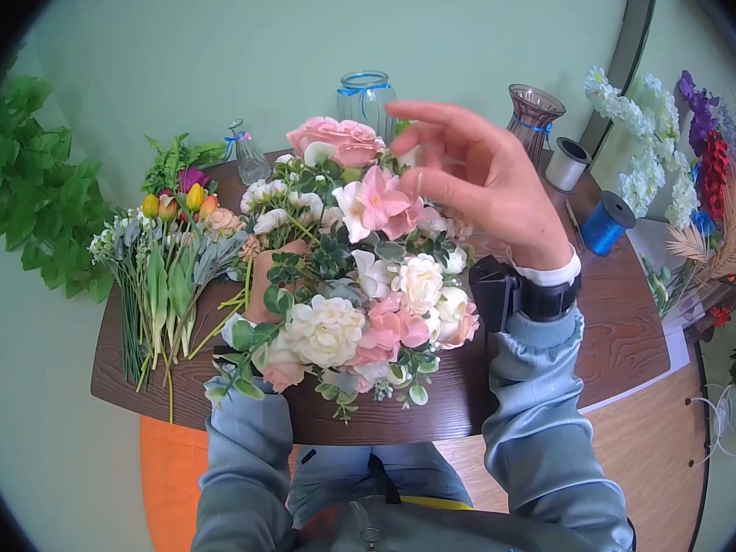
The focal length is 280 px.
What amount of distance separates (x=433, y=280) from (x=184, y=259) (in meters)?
0.433

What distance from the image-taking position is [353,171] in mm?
189

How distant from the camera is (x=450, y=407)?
12.70 inches

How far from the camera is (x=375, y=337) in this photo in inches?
6.70

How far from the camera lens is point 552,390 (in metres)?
0.218

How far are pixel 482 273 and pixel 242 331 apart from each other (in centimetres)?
18.2

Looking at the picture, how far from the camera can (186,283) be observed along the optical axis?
386 millimetres

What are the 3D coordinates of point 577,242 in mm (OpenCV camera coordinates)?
(401, -68, 431)

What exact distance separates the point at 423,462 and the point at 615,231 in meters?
0.567

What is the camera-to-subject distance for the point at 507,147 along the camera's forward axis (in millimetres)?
149

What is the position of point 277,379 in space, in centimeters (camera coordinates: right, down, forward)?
(-6.0, 6.8, 17.1)

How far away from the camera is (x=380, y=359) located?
18.4 centimetres

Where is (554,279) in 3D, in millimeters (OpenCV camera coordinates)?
(140, 2, 179)

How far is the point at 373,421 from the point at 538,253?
0.268 m

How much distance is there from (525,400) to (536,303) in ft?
0.357

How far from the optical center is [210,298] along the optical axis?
0.411 metres

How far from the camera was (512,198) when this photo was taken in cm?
15.4

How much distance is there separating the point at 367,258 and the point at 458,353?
234mm

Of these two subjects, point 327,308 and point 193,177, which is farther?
point 193,177
